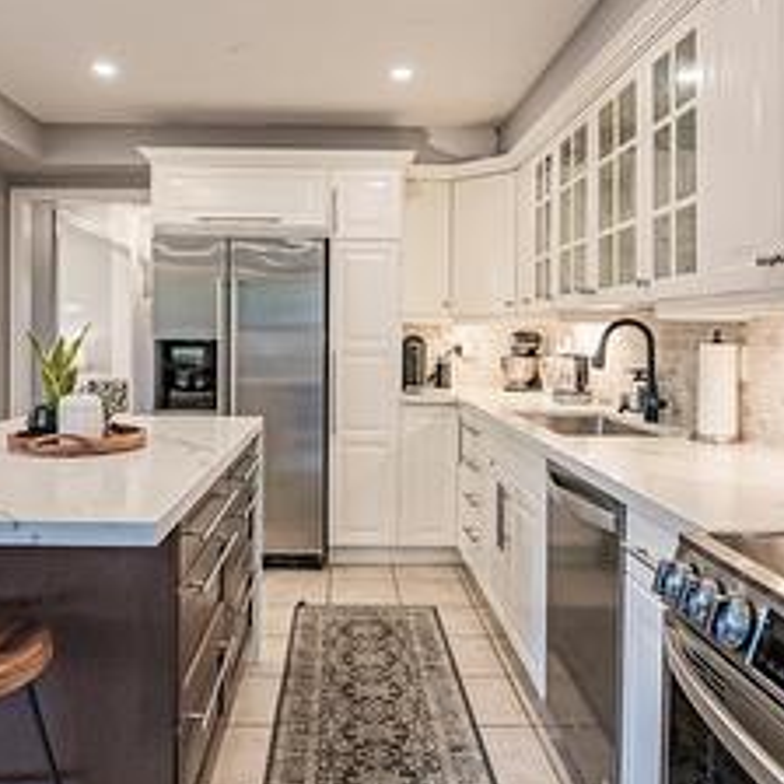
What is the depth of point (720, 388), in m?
2.744
